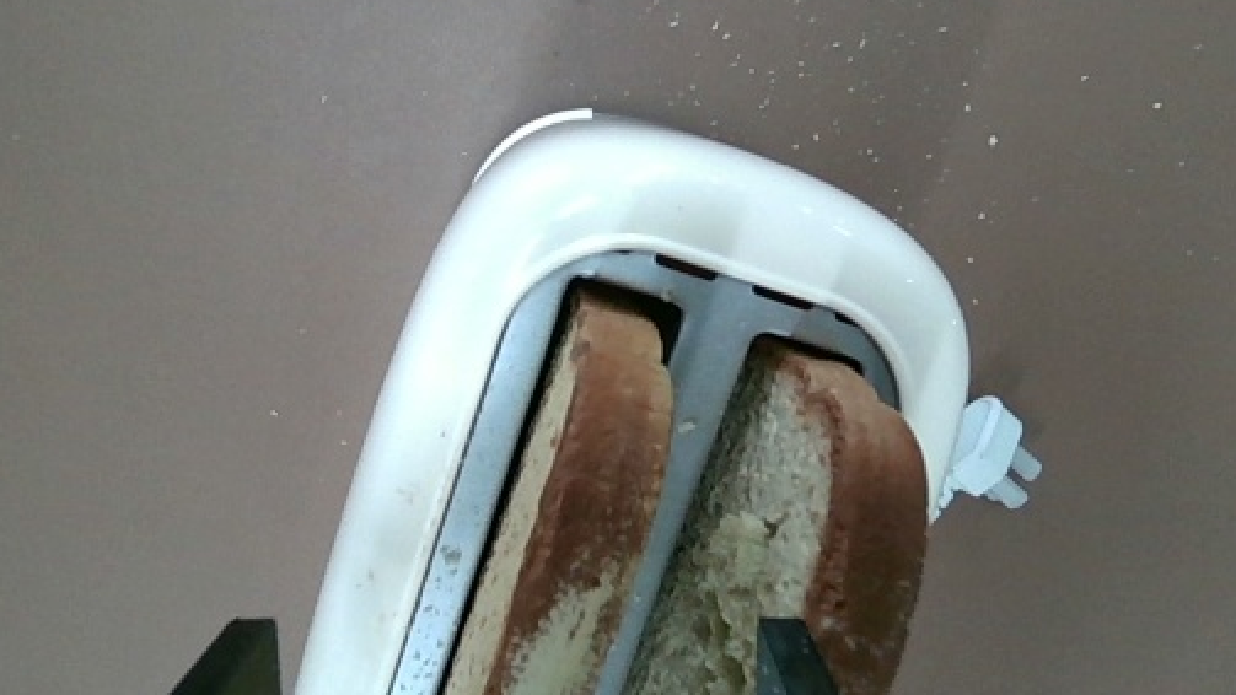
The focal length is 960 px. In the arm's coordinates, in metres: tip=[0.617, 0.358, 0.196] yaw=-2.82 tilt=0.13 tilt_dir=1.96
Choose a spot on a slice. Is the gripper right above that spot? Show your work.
Slice: at (546, 615)
Going straight down, the gripper lands at: (519, 652)
Error right in the picture ~ 0.005 m
Error up in the picture ~ 0.018 m
Picture right, in the arm's axes = (cos(yaw), sin(yaw)) = (cos(-2.82), sin(-2.82)) = (-0.949, -0.316)
Picture up, in the arm's axes = (-sin(yaw), cos(yaw)) = (0.316, -0.949)
Move = error right * picture right + error up * picture up = 0.005 * (-0.949, -0.316) + 0.018 * (0.316, -0.949) = (0.001, -0.019) m
Goal = tip + move = (0.617, 0.358) + (0.001, -0.019) = (0.618, 0.339) m
Length of the move = sqrt(0.001**2 + (-0.019)**2) = 0.019 m
Lined up (within 0.02 m)? 0.019 < 0.02, so yes
